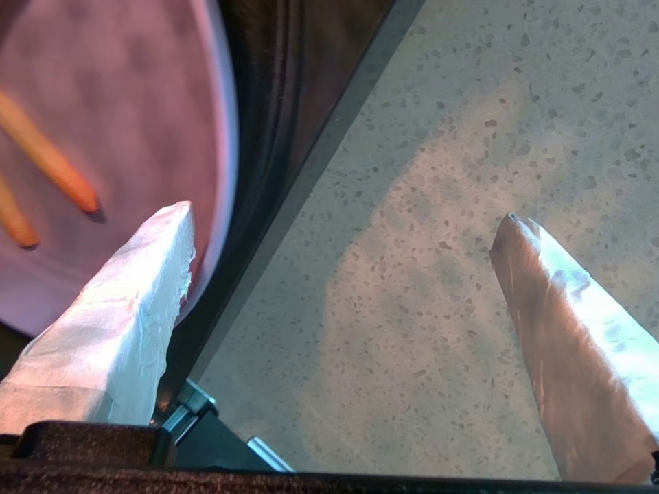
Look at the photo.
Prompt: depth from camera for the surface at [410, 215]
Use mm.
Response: 203 millimeters

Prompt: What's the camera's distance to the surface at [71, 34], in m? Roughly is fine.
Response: 0.15 meters

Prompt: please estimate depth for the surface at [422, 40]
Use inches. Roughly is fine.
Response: 7 inches

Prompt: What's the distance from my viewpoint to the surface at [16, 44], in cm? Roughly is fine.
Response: 16 centimeters

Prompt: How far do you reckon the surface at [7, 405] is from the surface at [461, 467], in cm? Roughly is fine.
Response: 27 centimeters

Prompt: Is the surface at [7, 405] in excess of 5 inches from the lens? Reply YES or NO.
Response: NO

